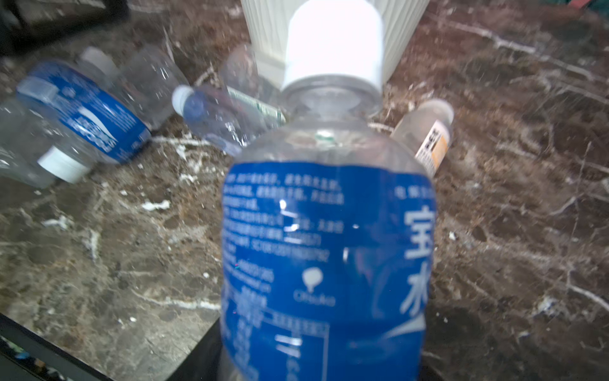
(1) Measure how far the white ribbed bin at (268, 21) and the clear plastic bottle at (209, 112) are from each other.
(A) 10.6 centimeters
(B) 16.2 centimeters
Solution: A
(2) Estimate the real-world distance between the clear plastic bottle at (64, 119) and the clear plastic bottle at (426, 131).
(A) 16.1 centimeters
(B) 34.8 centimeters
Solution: B
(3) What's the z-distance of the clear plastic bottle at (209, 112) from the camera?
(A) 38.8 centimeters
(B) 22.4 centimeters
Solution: B
